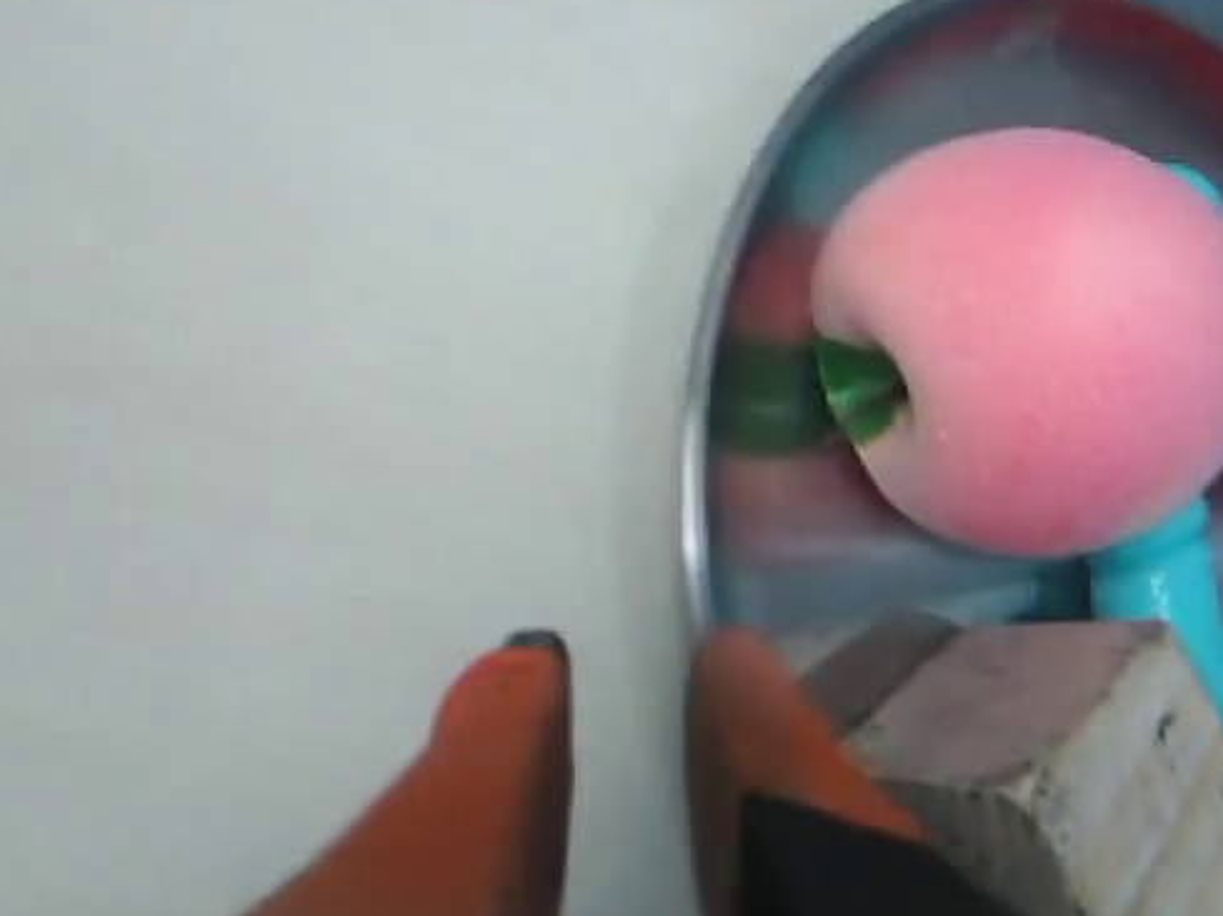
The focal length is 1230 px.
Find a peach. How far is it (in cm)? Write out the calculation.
Pixel: (1044, 314)
Opposite edges: (947, 144), (1139, 529)
Size in pixels = √((1139 − 947)² + (529 − 144)²) = 430 px
True size ≈ 7.8 cm
Distance = focal length × true size ÷ size in pixels = 1230 × 7.8 ÷ 430 = 22.3 cm
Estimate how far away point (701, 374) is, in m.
0.23
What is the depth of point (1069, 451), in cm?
21.1
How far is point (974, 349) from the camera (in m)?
0.21
